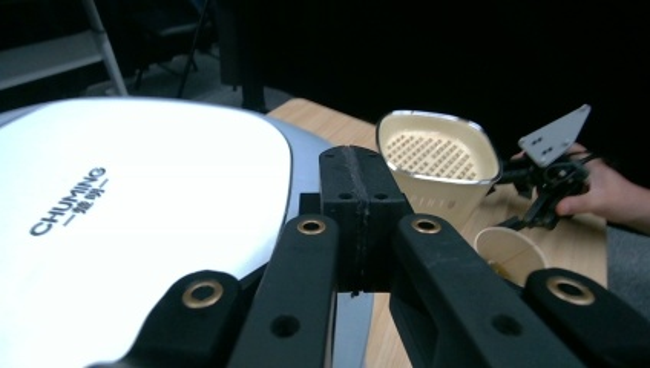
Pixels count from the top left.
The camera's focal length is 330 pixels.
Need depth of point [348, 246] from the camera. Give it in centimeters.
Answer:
About 8.9 centimeters
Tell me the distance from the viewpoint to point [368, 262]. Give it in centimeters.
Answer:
About 9.0 centimeters
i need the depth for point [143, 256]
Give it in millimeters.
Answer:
About 111 millimeters
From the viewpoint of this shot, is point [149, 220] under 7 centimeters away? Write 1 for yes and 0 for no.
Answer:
0
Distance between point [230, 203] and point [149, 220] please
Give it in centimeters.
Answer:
About 3.0 centimeters
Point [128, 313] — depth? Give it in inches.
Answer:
About 3.9 inches
